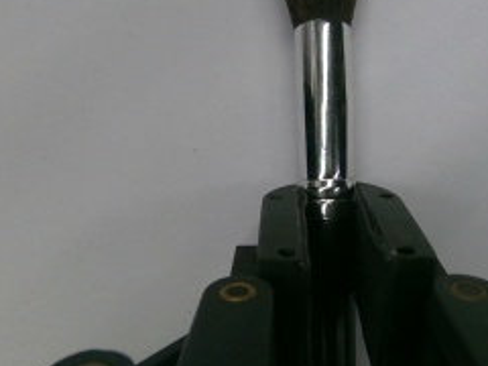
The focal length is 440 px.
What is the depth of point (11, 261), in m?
0.115
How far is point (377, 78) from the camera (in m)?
0.112
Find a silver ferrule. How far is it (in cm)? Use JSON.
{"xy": [322, 37], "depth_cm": 9.0}
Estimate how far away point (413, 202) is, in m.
0.109
